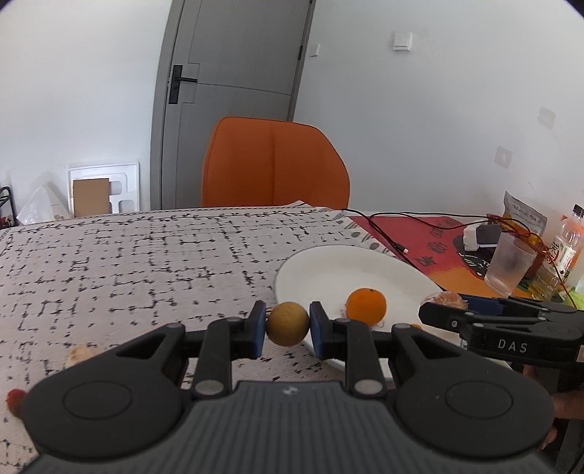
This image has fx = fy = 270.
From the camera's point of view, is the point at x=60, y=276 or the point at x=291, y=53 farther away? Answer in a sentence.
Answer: Of the point at x=291, y=53 and the point at x=60, y=276, the one farther from the camera is the point at x=291, y=53.
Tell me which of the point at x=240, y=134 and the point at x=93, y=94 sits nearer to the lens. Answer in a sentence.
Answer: Depth-wise, of the point at x=240, y=134 and the point at x=93, y=94, the nearer is the point at x=240, y=134.
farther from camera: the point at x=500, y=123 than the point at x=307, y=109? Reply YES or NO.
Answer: NO.
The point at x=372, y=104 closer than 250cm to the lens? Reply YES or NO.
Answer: YES.
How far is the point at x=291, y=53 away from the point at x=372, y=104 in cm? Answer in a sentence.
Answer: In the real scene, the point at x=291, y=53 and the point at x=372, y=104 are separated by 79.8cm, point to point.
